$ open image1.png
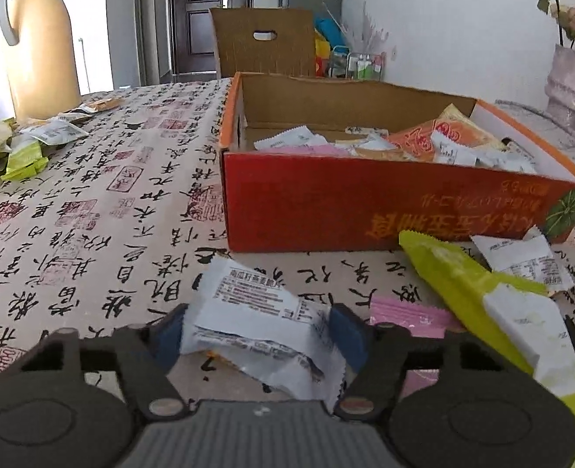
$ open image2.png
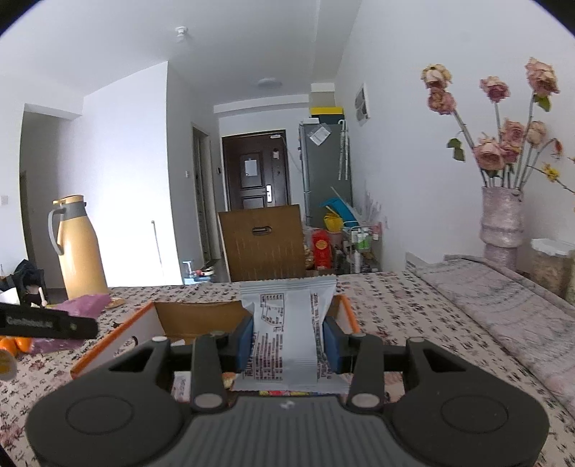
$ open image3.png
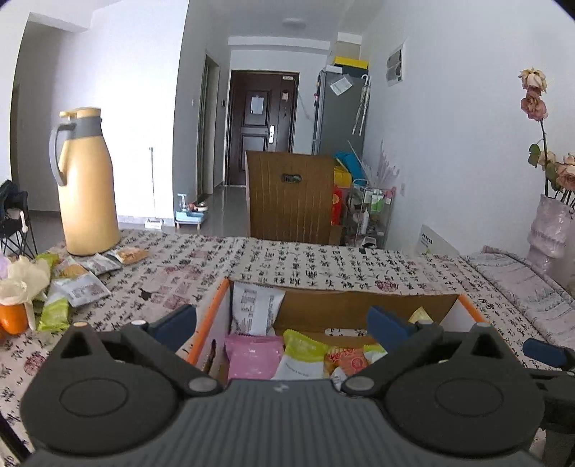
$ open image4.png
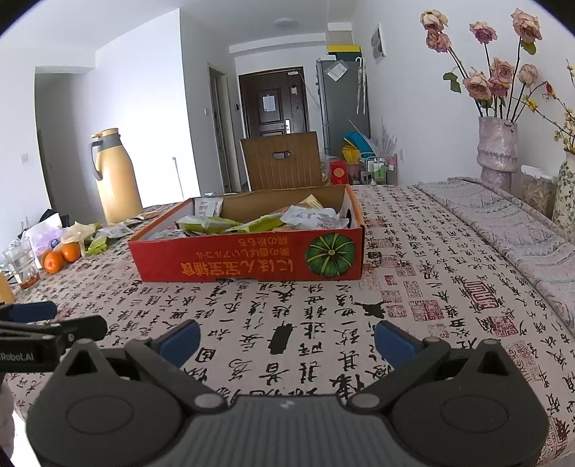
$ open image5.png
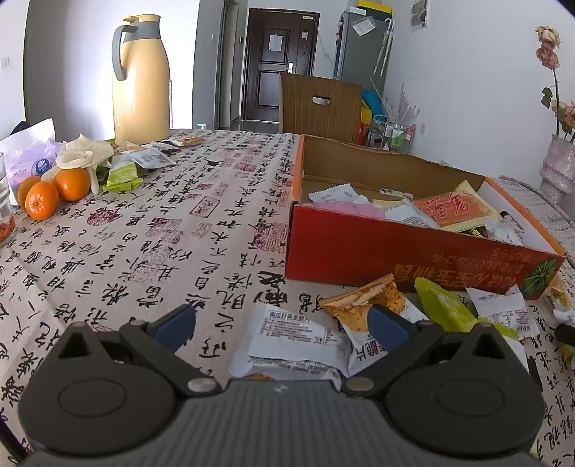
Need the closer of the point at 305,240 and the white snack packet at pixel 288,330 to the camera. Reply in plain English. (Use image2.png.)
In the depth comparison of the point at 305,240 and the white snack packet at pixel 288,330, the closer one is the white snack packet at pixel 288,330.

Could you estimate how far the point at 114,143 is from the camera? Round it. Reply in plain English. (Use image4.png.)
Looking through the camera, the point at 114,143 is about 66 cm away.

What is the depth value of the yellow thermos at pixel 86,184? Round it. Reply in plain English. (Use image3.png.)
The yellow thermos at pixel 86,184 is at a depth of 43 cm.

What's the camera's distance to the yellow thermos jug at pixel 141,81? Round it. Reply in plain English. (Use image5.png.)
Along the camera's viewing axis, the yellow thermos jug at pixel 141,81 is 44 cm out.

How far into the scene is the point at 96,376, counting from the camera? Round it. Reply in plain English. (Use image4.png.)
The depth of the point at 96,376 is 5 cm.

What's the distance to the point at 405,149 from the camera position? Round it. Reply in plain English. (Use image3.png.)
Relative to the camera, the point at 405,149 sits at a depth of 173 cm.

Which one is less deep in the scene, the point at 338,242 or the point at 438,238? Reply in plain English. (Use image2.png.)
Looking at the point at 338,242 and the point at 438,238, what sits nearer the lens is the point at 438,238.

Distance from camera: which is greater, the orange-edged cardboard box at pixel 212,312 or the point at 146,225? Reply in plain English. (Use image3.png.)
Of the orange-edged cardboard box at pixel 212,312 and the point at 146,225, the one sitting further away is the point at 146,225.

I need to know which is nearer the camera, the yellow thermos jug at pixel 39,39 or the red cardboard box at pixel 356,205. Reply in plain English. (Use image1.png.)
From the camera's viewpoint, the closer of the yellow thermos jug at pixel 39,39 and the red cardboard box at pixel 356,205 is the red cardboard box.

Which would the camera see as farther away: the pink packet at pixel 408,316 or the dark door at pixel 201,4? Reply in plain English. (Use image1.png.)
In terms of distance to the camera, between the pink packet at pixel 408,316 and the dark door at pixel 201,4 the larger belongs to the dark door.

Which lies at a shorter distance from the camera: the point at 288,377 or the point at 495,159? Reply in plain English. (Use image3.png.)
Weighing the point at 288,377 against the point at 495,159 for camera distance, the nearer is the point at 288,377.

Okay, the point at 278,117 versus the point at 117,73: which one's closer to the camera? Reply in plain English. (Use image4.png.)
Of the point at 278,117 and the point at 117,73, nearest the camera position is the point at 117,73.

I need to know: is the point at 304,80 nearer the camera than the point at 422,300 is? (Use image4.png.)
no

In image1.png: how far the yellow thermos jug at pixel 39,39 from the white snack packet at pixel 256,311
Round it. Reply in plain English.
The yellow thermos jug at pixel 39,39 and the white snack packet at pixel 256,311 are 57 cm apart.

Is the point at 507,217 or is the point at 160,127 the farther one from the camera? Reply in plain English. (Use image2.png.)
Of the two, the point at 507,217 and the point at 160,127, the farther is the point at 160,127.

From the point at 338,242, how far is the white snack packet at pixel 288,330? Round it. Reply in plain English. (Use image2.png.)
The actual distance between the point at 338,242 and the white snack packet at pixel 288,330 is close to 235 cm.

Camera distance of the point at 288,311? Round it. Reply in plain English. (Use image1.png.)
The range from the camera to the point at 288,311 is 14 cm.

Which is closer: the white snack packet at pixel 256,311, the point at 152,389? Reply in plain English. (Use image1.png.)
Of the white snack packet at pixel 256,311 and the point at 152,389, the camera is closer to the point at 152,389.

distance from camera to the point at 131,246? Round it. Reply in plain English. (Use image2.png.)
From the look of it, the point at 131,246 is 273 cm from the camera.

